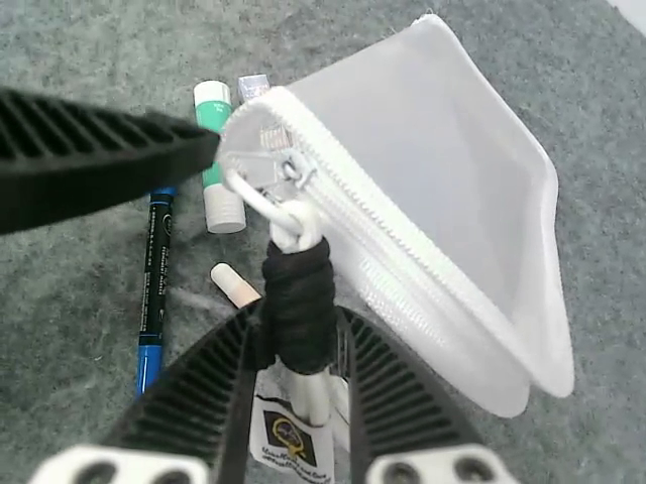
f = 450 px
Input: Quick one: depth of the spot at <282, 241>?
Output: Roughly 5.0 inches
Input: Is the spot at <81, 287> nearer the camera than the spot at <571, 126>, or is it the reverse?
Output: The spot at <81, 287>
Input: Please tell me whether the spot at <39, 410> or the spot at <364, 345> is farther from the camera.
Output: The spot at <39, 410>
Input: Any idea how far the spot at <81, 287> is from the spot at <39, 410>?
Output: Roughly 2.3 inches
